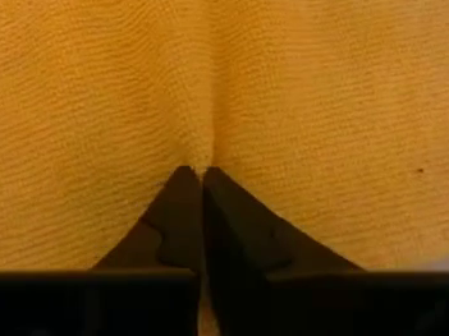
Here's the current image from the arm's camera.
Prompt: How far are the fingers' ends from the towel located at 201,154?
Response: 8 mm

